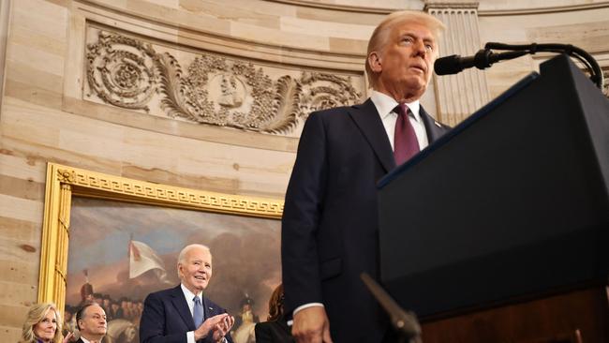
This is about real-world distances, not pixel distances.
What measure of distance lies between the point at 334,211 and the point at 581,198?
1.10 meters

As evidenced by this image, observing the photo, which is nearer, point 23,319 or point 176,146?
point 23,319

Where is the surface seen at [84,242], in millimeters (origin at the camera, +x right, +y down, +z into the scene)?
(-1949, 627, 6801)

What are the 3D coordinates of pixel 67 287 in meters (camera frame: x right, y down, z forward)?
(-2.03, 0.99, 6.57)

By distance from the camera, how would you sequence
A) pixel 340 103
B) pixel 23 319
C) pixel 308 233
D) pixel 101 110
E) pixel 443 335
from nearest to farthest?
1. pixel 443 335
2. pixel 308 233
3. pixel 23 319
4. pixel 101 110
5. pixel 340 103

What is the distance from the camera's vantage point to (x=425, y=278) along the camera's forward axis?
6.96ft

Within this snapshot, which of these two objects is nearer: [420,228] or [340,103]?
[420,228]

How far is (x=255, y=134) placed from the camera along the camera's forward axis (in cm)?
825

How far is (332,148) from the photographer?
2.88m

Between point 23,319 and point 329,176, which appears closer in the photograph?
point 329,176

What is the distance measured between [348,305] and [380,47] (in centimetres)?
115

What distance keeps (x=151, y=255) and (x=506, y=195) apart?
5525 millimetres

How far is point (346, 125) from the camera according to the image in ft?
9.66

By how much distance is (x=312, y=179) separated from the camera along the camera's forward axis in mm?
2805

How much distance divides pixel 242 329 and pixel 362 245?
16.0 feet

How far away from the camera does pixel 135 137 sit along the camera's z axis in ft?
24.8

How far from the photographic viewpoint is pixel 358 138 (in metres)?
2.87

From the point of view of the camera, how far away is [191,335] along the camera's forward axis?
17.8ft

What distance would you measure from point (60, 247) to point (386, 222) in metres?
4.89

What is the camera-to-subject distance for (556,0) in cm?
960

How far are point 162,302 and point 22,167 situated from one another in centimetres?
196

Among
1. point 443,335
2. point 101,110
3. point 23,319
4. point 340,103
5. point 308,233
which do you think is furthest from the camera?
point 340,103

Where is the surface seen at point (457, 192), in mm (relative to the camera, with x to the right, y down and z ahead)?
(416, 57, 2080)
